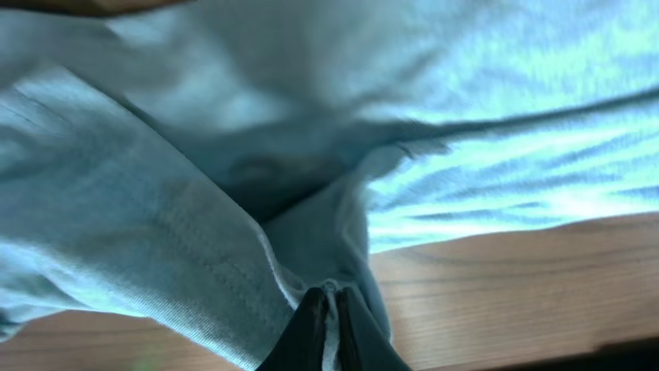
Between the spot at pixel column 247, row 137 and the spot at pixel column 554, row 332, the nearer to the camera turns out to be the spot at pixel column 247, row 137.
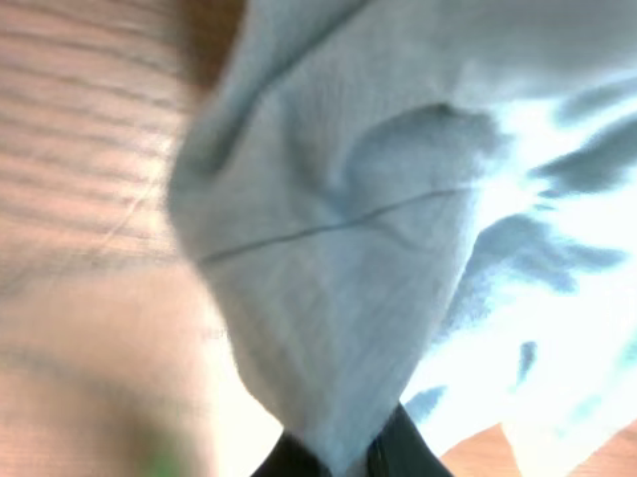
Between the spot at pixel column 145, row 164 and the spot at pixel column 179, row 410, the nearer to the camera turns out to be the spot at pixel column 145, row 164.
